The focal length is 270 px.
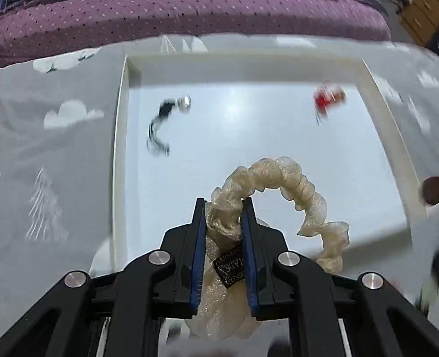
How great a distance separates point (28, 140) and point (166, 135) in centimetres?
17.3

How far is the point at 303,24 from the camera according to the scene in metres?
0.901

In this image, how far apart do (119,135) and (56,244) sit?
0.426 feet

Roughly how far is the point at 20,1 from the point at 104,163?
1.081 m

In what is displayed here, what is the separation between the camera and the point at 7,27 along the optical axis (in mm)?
713

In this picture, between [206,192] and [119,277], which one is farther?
[206,192]

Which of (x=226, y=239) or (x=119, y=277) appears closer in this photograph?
(x=119, y=277)

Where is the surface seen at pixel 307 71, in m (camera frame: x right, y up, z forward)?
(0.119, 0.142, 0.335)

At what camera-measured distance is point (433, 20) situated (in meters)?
1.426

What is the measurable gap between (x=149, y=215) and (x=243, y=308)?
0.166 metres

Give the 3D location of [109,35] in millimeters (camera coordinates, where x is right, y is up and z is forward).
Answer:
(-408, 503, 838)

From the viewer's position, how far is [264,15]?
2.806 ft

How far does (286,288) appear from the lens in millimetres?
72

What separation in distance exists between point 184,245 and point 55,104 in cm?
29.8

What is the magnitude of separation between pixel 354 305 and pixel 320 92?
1.059ft

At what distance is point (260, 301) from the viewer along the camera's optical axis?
2.60 inches

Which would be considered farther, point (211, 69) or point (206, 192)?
point (211, 69)

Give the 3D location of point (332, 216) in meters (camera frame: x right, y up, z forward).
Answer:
(0.120, -0.044, 0.275)

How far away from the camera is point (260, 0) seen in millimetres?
839

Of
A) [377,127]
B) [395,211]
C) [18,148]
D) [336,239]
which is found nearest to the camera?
[336,239]

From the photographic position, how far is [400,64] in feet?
1.281

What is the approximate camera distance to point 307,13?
2.838ft

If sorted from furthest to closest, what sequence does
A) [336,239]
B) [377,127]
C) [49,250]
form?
[377,127] > [49,250] > [336,239]
